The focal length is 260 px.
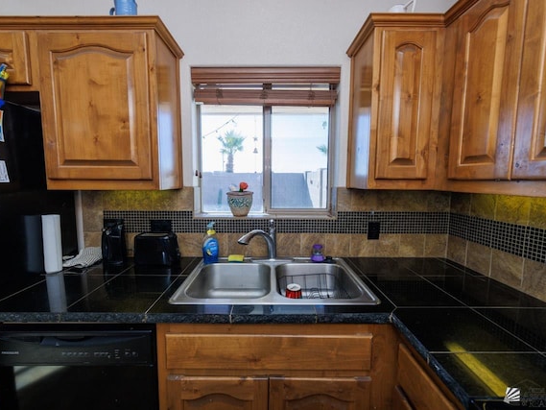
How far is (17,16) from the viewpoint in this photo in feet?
3.83

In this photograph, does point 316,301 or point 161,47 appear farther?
point 161,47

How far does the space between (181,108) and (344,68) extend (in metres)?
1.02

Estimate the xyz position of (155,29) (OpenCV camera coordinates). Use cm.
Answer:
(-55, -83, 122)

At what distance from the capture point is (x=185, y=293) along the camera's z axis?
45.3 inches

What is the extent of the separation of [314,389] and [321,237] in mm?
843

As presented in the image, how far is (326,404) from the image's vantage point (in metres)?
1.02

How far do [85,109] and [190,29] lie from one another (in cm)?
79

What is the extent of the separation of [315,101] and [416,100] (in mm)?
595

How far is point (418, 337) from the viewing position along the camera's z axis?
0.83m

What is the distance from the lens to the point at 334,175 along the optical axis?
5.70ft

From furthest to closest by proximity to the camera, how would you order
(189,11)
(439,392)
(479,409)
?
1. (189,11)
2. (439,392)
3. (479,409)

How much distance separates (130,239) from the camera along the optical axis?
5.40 ft

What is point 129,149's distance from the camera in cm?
126

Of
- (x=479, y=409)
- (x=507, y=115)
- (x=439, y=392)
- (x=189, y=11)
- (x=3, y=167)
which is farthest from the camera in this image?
(x=189, y=11)

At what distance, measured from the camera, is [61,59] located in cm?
120

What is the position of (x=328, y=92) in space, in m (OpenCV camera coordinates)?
(0.35, -0.70, 1.64)

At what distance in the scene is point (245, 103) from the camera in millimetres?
1648

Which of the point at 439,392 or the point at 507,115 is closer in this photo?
the point at 439,392

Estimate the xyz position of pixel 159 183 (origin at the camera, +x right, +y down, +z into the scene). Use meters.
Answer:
(-0.57, -0.11, 1.30)

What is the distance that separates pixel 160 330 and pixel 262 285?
653 mm

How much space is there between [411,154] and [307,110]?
76 centimetres

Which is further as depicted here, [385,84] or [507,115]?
[385,84]
